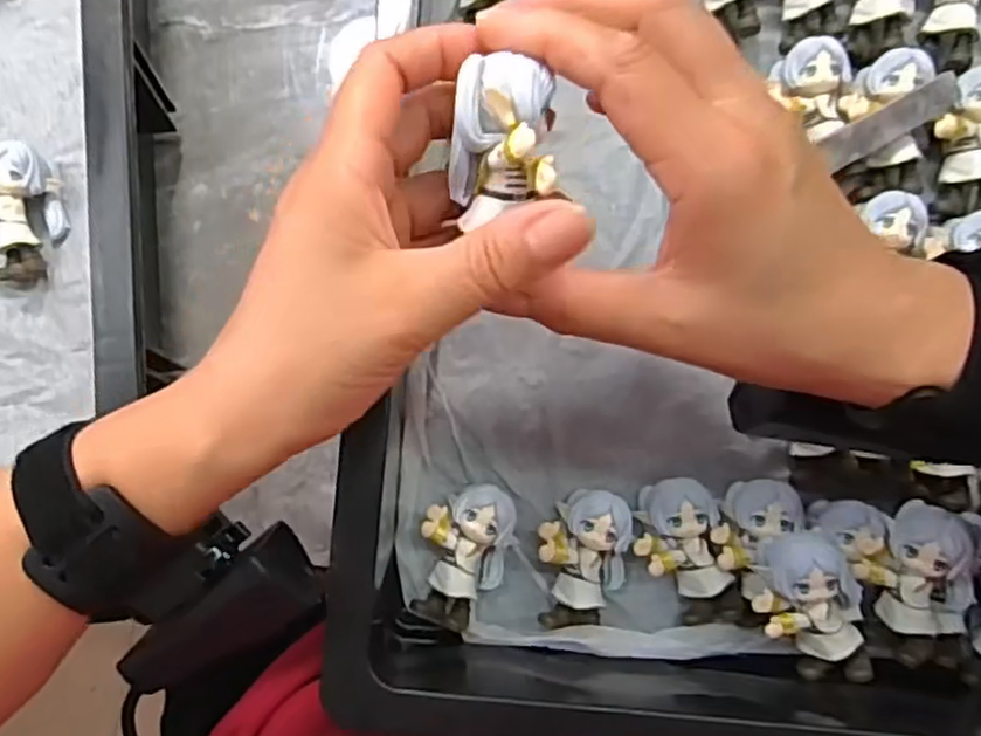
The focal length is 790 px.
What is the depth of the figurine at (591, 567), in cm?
34.2
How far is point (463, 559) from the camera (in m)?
0.334
